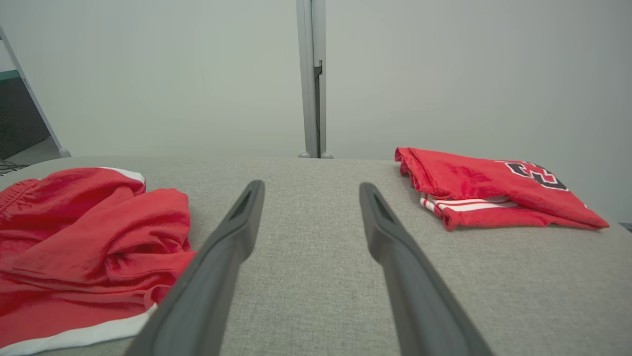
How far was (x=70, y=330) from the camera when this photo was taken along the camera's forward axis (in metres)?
0.176

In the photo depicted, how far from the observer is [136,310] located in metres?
0.188

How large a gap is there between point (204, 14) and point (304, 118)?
36.7 cm

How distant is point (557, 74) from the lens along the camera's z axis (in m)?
0.551

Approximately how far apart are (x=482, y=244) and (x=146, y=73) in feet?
2.982

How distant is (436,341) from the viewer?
52 millimetres

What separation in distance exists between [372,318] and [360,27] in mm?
609

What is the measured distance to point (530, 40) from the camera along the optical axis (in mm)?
529

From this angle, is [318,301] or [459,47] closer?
[318,301]

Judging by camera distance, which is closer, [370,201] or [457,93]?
[370,201]

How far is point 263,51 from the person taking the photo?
25.02 inches

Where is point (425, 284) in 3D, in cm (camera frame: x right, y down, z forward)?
(2.9, 2.9, 6.2)

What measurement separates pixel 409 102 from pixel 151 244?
637 mm

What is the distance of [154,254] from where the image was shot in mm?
187

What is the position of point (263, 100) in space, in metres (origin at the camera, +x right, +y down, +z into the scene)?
(-0.147, -0.214, 0.698)

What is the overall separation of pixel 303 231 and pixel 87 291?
0.622 ft

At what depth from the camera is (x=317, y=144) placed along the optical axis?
2.464ft

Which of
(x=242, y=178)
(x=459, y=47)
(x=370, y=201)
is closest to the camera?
(x=370, y=201)

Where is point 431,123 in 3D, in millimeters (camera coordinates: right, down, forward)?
(319, -139, 656)

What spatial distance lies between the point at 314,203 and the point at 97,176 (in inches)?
9.77

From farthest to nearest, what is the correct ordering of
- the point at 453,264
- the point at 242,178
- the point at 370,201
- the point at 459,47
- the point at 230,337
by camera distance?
the point at 459,47, the point at 242,178, the point at 453,264, the point at 230,337, the point at 370,201

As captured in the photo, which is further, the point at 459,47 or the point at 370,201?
the point at 459,47

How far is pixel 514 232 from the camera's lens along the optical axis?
0.254m
